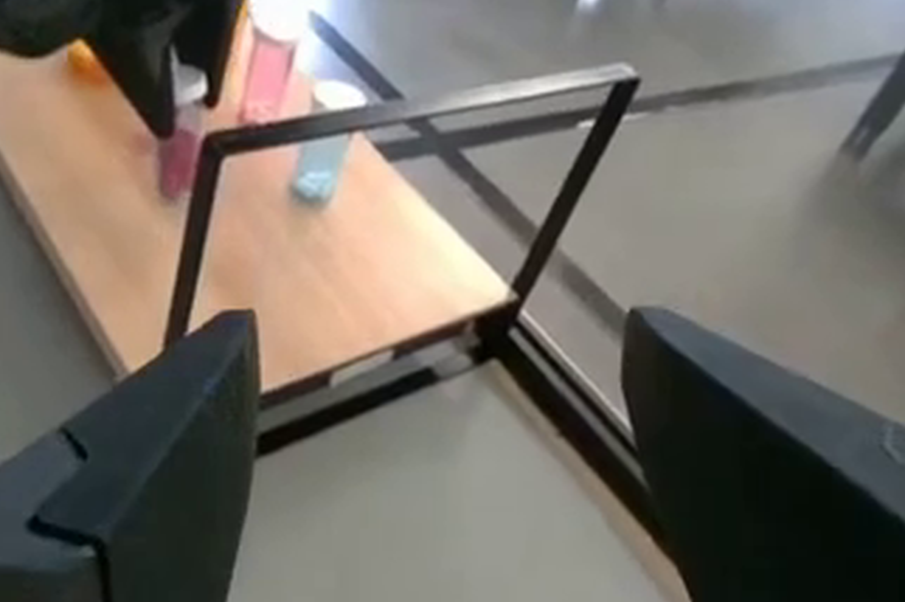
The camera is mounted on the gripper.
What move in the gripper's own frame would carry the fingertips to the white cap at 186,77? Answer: 3.6 inches to the left; 1.2 inches down; 11.3 inches forward
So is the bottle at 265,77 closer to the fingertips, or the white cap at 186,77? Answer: white cap
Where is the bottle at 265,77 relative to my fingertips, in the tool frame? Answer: 2.8 inches to the left; 2.2 inches down; 15.4 inches forward
